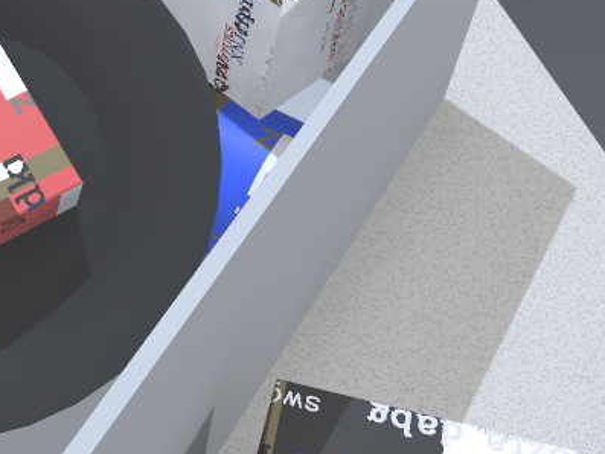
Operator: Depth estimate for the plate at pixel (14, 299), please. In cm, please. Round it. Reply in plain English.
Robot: Roughly 43 cm from the viewpoint.
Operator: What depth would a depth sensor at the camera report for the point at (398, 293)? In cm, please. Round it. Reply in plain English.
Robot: That's 56 cm.
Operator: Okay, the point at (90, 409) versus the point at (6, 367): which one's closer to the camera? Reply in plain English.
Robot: The point at (6, 367) is nearer.
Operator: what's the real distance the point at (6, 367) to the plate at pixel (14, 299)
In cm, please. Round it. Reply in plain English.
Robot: The distance is about 3 cm.
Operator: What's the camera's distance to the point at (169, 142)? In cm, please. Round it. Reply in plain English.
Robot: Depth: 44 cm.
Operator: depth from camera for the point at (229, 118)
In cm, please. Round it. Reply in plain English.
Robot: About 51 cm.
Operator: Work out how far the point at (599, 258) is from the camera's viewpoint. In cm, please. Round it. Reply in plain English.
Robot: 59 cm from the camera.
